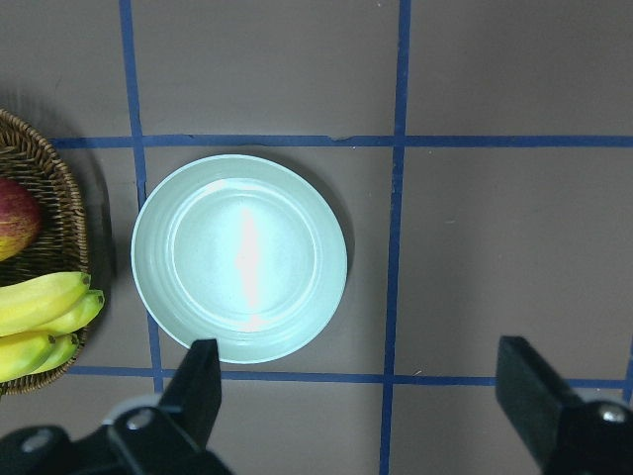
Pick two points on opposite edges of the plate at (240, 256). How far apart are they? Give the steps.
Physical span ≈ 19.7 cm
Opposite edges: (137, 219), (340, 296)
Span in the image = √((340 − 137)² + (296 − 219)²) = 217 px
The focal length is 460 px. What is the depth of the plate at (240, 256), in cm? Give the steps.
Distance from the camera = focal length × physical span / span in the image = 460 × 19.7 / 217 = 41.8 cm
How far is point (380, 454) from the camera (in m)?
0.495
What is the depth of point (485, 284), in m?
0.444
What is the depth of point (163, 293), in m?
0.445
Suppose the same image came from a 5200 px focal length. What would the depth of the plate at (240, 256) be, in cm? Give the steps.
Distance from the camera = focal length × physical span / span in the image = 5200 × 19.7 / 217 = 472.1 cm
